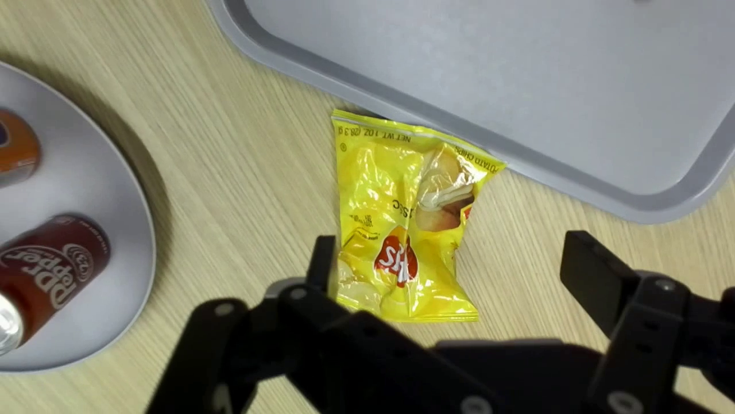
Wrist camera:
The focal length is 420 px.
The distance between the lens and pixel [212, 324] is 10.0 centimetres.
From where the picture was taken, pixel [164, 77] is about 30.4 centimetres away.
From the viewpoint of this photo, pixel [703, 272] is 38.0 centimetres away.
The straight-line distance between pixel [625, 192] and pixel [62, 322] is 48.9 centimetres.
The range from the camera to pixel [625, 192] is 34.5 centimetres.
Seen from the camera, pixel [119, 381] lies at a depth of 38.9 centimetres.
